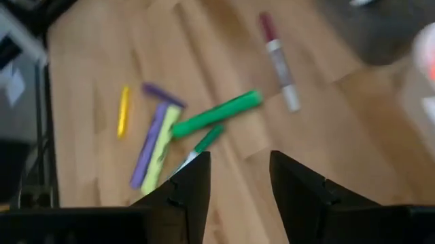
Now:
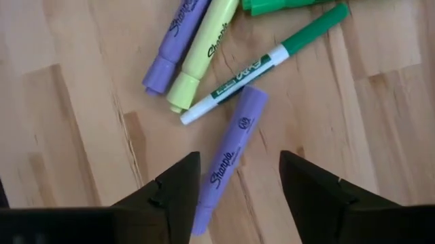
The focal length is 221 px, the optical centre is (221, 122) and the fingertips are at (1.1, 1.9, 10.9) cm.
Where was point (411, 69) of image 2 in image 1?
[265, 150]
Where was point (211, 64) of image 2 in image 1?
[164, 166]
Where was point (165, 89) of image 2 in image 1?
[140, 183]
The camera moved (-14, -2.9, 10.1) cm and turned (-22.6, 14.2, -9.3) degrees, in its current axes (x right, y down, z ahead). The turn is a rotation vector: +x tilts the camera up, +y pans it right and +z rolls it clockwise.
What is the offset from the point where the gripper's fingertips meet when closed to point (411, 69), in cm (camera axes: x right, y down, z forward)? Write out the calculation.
Match in image 1: (265, 150)
Lens distortion: small
Without the rotation = (265, 150) rotated by (22.6, -14.2, 9.3) degrees = (212, 64)
Disparity in x = 212 - 411 = -199 px
Pixels from centre = 212 - 221 = -9 px
Depth = (focal length * move right - pixels from centre * move ahead) / disparity = (221 * (-14) - (-9) * 10.1) / (-199) = (-3094 - (-90.9)) / (-199) = -3003.1 / (-199) = 15.1 cm
Right of the camera ~ 13.2 cm
Down from the camera ~ -3.7 cm
Offset = (right, down, depth) - fingertips = (13.2, -3.7, 15.1) - (1.1, 1.9, 10.9) = (12.1, -5.6, 4.2) cm
Between the fingers? no
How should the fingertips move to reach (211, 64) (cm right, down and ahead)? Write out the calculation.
Match in image 1: (164, 166)
Lens distortion: small
Without the rotation = (164, 166) rotated by (22.6, -14.2, 9.3) degrees = (99, 62)
Disparity in x = 99 - 211 = -112 px
Pixels from centre = 99 - 221 = -122 px
Depth = (focal length * move right - pixels from centre * move ahead) / disparity = (221 * (-14) - (-122) * 10.1) / (-112) = (-3094 - (-1232.2)) / (-112) = -1861.8 / (-112) = 16.6 cm
Right of the camera = (x - centre x) * depth / focal length = (211 - 221) * 16.6 / 221 = -0.8 cm
Down from the camera = (y - centre y) * depth / focal length = (64 - 122) * 16.6 / 221 = -4.4 cm
Offset = (right, down, depth) - fingertips = (-0.8, -4.4, 16.6) - (1.1, 1.9, 10.9) = (-1.9, -6.3, 5.7) cm
Between the fingers? no
